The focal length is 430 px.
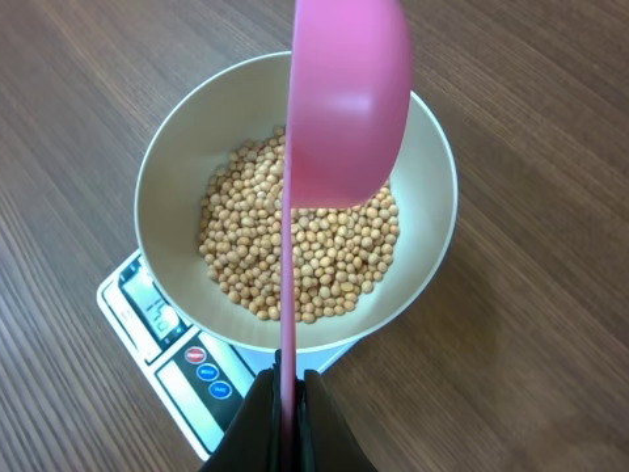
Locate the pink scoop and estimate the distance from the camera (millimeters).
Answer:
[349,106], 106 millimeters

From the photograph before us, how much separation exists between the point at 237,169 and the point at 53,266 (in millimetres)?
180

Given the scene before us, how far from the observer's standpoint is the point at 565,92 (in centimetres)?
33.5

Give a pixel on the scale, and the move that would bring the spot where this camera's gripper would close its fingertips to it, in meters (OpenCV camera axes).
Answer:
(159, 333), offset (-0.102, 0.033, 0.192)

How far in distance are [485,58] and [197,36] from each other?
25.2cm

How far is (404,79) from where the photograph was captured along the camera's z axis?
11.2cm

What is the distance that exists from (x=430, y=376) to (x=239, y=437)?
0.242 meters

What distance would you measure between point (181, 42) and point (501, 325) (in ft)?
1.167

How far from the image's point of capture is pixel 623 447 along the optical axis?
10.29 inches

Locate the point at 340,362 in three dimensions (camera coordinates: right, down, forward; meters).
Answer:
(0.017, 0.085, 0.288)

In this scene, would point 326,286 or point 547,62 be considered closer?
point 326,286

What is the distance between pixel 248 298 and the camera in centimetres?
25.7

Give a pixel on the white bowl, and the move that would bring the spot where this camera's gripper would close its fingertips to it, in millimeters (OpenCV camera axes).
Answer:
(433, 177), offset (68, -66, 134)

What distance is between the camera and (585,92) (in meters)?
0.334

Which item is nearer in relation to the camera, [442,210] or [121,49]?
[442,210]

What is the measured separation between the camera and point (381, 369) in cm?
28.5

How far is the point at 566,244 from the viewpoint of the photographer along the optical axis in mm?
300

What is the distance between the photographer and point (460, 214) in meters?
0.313

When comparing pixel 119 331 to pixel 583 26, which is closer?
pixel 119 331

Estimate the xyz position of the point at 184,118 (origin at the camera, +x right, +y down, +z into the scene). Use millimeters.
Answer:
(-76, -68, 242)
